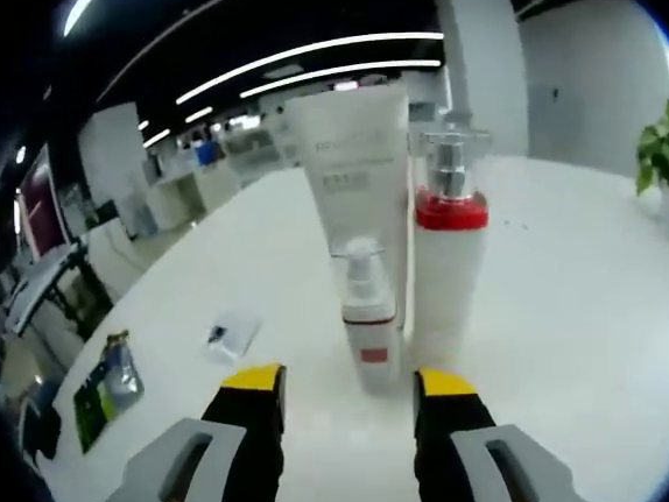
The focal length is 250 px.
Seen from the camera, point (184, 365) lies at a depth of 204 mm.
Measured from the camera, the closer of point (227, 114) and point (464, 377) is point (464, 377).
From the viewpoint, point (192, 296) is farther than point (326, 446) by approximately 180 mm.
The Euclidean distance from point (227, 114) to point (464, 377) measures 5259 mm.
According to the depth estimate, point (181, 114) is 3590 mm from the camera.
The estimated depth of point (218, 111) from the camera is 3913 mm.
